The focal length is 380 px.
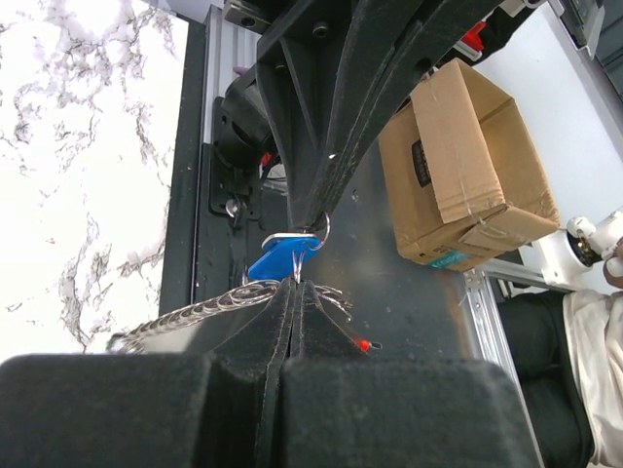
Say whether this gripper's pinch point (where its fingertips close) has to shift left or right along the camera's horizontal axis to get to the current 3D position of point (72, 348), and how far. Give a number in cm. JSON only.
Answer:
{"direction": "left", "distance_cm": 21.6}

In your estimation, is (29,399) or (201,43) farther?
(201,43)

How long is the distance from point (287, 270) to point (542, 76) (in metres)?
2.74

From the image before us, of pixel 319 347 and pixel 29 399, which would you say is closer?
pixel 29 399

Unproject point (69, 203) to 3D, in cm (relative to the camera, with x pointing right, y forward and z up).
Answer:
(-25.8, 39.8, 3.7)

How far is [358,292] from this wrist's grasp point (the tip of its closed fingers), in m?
0.43

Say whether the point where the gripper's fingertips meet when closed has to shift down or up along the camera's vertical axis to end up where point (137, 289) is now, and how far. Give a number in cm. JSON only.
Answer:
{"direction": "down", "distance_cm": 3.4}

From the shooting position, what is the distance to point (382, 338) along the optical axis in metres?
0.55

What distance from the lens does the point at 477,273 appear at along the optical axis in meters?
0.75

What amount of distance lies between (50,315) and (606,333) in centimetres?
104.5

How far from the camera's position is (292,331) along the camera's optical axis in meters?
0.09

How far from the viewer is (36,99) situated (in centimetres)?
42.4

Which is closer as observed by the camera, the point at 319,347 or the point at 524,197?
the point at 319,347

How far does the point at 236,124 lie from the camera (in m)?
0.47

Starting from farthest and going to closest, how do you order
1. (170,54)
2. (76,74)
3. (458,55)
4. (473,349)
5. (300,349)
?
(458,55) > (473,349) > (170,54) > (76,74) > (300,349)

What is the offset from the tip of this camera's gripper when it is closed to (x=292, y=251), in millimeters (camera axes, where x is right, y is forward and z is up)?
(-4, 27, 13)

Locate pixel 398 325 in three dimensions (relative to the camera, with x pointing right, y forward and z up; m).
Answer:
(0.129, 0.584, -0.132)

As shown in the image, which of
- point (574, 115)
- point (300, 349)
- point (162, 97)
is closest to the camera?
point (300, 349)

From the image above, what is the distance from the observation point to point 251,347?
8.1 cm

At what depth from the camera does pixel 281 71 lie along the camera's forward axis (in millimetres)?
175

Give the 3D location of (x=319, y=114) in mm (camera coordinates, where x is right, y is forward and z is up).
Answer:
(2, 158, 52)

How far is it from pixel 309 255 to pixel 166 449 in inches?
5.94

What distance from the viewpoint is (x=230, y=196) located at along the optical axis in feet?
1.66

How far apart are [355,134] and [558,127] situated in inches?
98.81

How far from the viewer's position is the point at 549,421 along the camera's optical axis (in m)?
0.78

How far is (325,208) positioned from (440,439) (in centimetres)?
14.0

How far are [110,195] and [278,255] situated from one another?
33.1 cm
